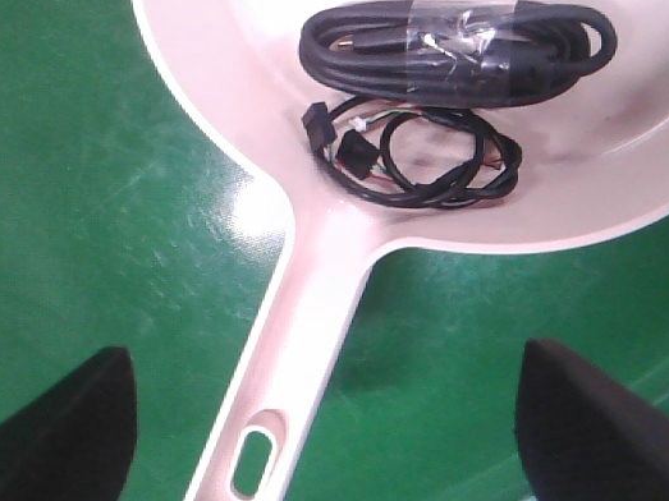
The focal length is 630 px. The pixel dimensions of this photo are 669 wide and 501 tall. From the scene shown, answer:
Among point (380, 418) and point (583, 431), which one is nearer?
point (583, 431)

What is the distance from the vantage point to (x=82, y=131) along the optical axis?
293mm

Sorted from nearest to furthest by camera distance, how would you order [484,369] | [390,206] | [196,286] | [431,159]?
1. [390,206]
2. [431,159]
3. [484,369]
4. [196,286]

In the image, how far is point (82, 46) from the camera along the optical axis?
280 mm

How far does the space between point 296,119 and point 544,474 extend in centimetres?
16.5

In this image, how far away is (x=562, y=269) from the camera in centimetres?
24.8

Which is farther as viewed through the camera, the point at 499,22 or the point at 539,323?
the point at 539,323

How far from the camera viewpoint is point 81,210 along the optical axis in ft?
1.006

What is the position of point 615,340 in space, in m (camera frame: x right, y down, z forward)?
(0.110, 0.035, 0.251)

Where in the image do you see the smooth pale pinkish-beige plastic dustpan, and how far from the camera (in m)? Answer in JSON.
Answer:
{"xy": [653, 24], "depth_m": 0.216}

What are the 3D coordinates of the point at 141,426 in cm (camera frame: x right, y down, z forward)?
(-9.9, 9.0, 32.9)

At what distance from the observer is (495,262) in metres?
0.256

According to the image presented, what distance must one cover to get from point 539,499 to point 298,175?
0.131 metres

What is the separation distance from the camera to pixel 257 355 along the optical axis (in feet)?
0.685

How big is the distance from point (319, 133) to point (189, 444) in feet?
0.625

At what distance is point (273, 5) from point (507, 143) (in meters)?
0.106

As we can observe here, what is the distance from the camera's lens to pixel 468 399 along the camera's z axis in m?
0.276

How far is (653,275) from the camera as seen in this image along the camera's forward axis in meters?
0.239
